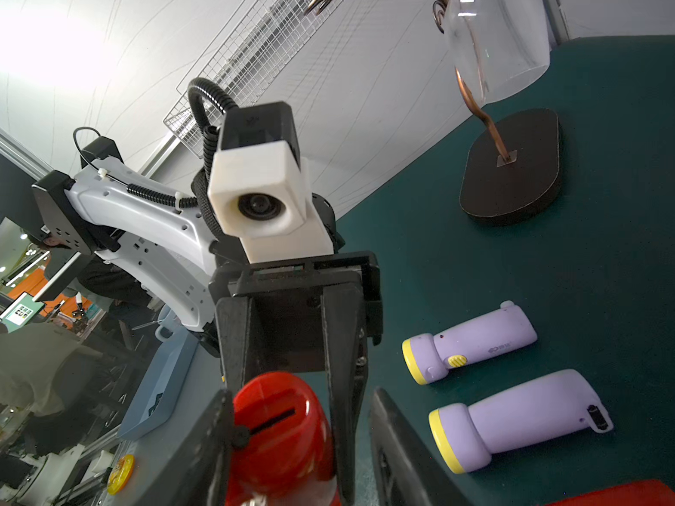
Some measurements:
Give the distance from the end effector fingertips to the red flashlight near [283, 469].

approx. 1.7 cm

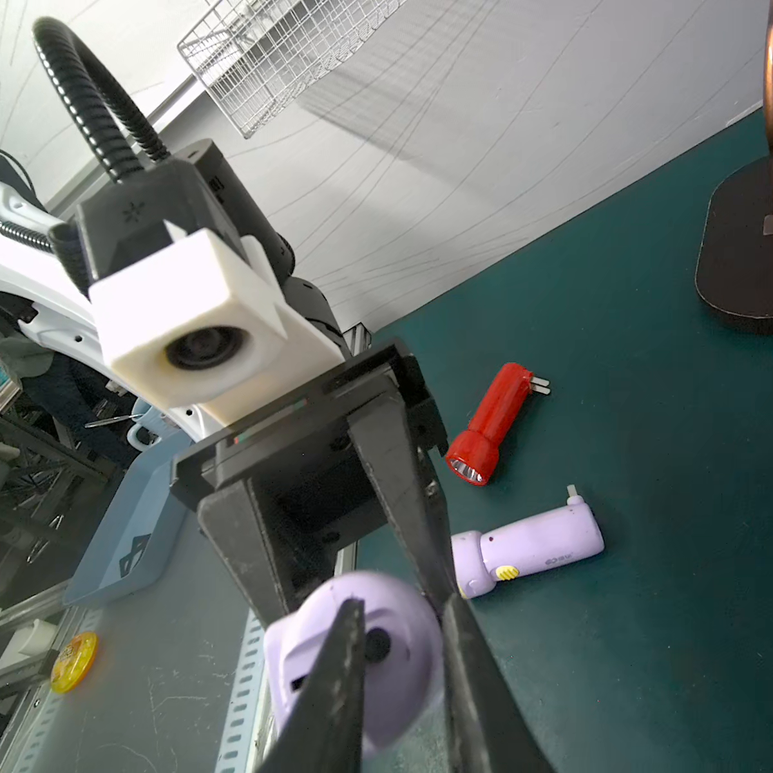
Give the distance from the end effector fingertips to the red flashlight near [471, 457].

approx. 31.7 cm

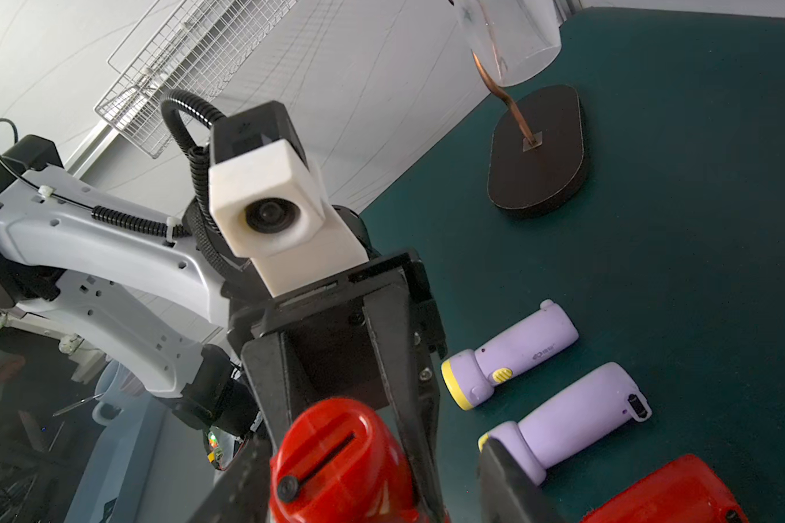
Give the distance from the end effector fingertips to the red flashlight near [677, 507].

approx. 19.7 cm

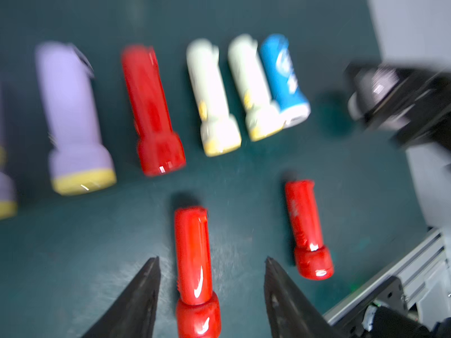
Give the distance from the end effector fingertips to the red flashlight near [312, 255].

approx. 21.1 cm

